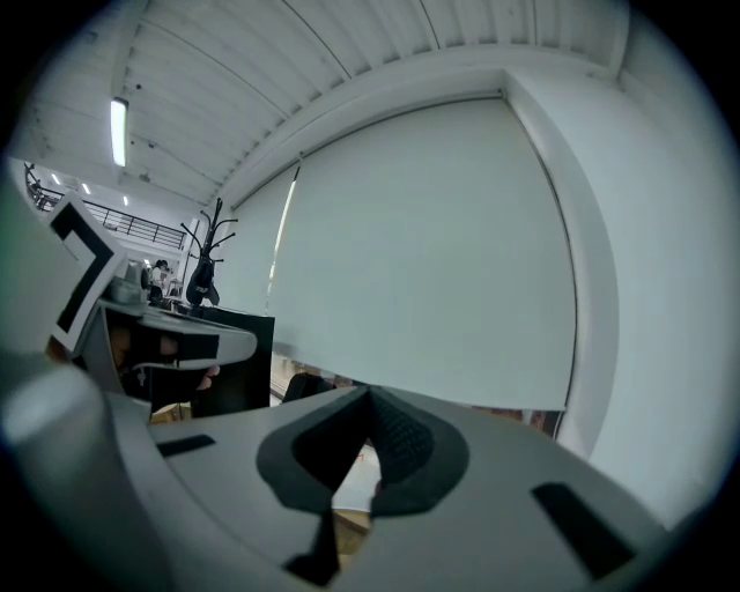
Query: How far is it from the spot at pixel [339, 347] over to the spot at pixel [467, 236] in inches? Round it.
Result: 30
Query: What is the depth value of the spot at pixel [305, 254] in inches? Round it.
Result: 41
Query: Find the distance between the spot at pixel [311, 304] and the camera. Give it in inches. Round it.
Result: 37
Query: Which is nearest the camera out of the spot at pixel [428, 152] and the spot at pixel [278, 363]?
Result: spot at pixel [428, 152]
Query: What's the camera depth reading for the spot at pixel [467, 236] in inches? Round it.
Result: 25
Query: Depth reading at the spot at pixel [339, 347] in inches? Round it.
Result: 32
